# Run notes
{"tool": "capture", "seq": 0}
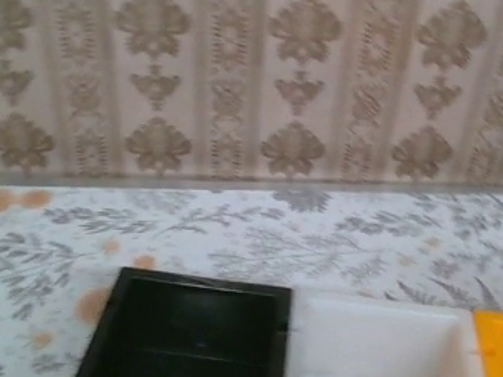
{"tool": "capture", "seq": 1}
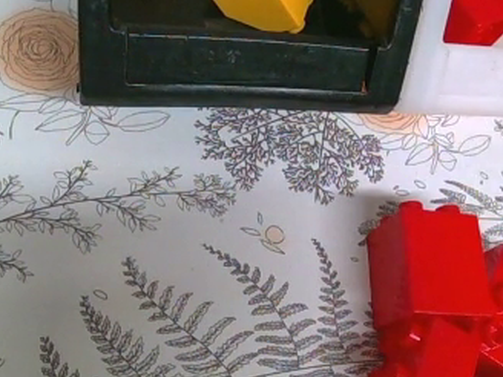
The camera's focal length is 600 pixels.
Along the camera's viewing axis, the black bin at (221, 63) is 21.2 cm out.
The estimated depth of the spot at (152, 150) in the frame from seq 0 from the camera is 63.5 cm.
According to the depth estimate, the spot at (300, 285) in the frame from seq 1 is 22.7 cm from the camera.
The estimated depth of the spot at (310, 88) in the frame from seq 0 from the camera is 59.4 cm.
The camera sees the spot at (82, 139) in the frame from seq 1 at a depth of 22.8 cm.
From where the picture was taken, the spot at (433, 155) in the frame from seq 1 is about 26.6 cm away.
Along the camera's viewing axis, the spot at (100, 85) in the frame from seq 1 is 20.3 cm out.
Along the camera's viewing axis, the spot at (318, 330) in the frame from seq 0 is 42.7 cm out.
